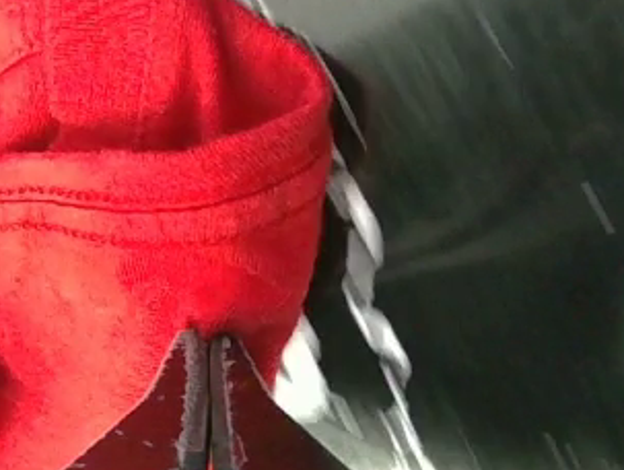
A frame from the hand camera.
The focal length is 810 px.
Between point column 143, row 464 and point column 550, row 396, what's closest to the camera? Tell me briefly.

Point column 143, row 464 sits closer.

Between point column 357, row 363 and point column 256, row 378, what's closest to the camera? Tell me briefly.

Point column 256, row 378 sits closer.

Say the depth of point column 484, row 48. Give it in cm. No need to be exact. Tell me briefly.

13 cm, roughly.

Where along the depth axis is point column 52, row 293, counting from the camera? Give it in cm. No need to be exact. Tell me briefly.

I'd estimate 15 cm.

camera to point column 522, row 135 distance pls
Give it in cm. No need to be exact. Tell me briefly.

Depth: 13 cm.

